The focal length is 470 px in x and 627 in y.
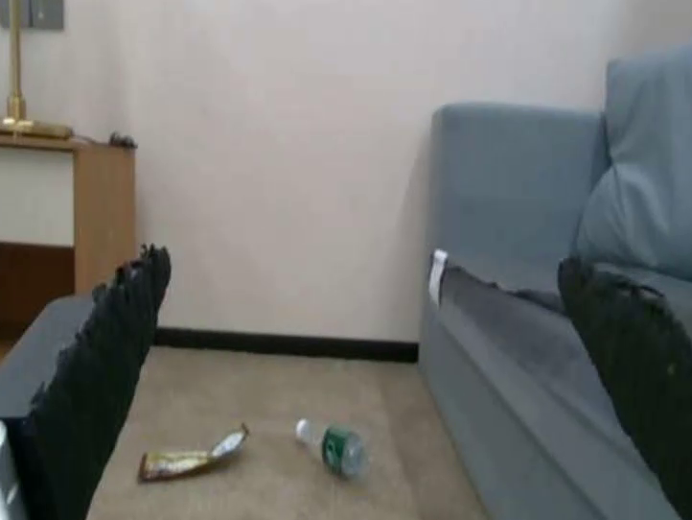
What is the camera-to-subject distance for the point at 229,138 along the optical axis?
4.476 ft

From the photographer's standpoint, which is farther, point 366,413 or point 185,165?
point 185,165

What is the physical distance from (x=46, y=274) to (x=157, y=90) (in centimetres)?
49.8

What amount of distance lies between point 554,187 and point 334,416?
739 millimetres

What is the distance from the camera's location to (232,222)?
1384 millimetres

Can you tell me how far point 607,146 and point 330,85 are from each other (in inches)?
29.97

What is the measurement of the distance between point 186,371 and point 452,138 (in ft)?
2.834

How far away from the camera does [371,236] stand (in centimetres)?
142.5

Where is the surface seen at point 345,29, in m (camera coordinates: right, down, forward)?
(-0.003, -0.503, 1.362)

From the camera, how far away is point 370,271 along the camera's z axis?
1.435 meters

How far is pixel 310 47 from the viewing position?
1.360 meters

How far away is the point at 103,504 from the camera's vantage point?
2.463 feet

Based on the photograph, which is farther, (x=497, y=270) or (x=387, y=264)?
(x=387, y=264)

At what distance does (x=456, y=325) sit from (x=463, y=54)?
0.712m

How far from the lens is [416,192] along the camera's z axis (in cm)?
142.4

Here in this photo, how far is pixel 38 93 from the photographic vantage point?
1303 millimetres

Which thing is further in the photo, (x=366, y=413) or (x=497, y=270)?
(x=366, y=413)

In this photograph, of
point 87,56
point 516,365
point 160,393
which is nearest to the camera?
point 516,365

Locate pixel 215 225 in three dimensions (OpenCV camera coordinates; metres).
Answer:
(-0.393, -0.076, 1.380)

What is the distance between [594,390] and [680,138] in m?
0.775

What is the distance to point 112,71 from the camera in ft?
4.327

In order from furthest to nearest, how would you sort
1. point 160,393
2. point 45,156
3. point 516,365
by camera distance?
1. point 160,393
2. point 45,156
3. point 516,365

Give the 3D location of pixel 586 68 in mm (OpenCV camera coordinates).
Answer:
(713, -427, 1425)
